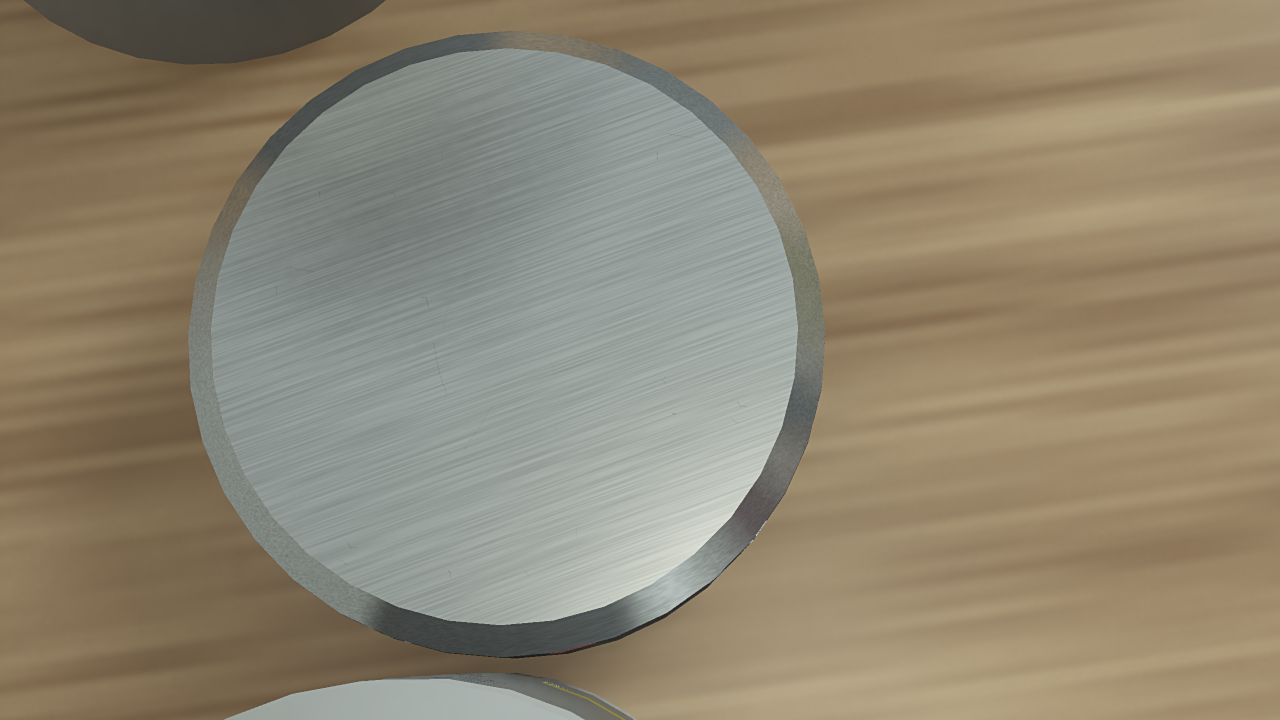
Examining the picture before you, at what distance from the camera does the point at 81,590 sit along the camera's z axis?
0.253 metres

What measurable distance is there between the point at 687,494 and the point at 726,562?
0.035 ft

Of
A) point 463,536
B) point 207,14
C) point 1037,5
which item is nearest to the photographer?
point 463,536

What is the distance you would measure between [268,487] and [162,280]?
56 mm

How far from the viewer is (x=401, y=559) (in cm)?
21.9

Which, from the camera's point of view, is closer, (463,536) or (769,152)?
(463,536)

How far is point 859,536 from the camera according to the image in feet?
0.835

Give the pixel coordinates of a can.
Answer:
(507,344)

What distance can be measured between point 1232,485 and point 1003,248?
0.049 meters

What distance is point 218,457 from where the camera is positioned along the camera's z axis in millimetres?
224

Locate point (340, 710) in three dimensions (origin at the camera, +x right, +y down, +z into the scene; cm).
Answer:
(-2.5, 3.0, 14.5)

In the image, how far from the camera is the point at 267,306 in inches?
8.86

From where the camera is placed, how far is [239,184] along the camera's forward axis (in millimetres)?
231

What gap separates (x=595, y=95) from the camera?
230 mm

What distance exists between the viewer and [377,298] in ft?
0.739

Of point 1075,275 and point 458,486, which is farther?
point 1075,275

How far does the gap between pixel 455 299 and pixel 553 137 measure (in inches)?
1.00

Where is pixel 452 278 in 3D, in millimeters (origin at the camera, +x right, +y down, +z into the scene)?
(-25, -11, 226)
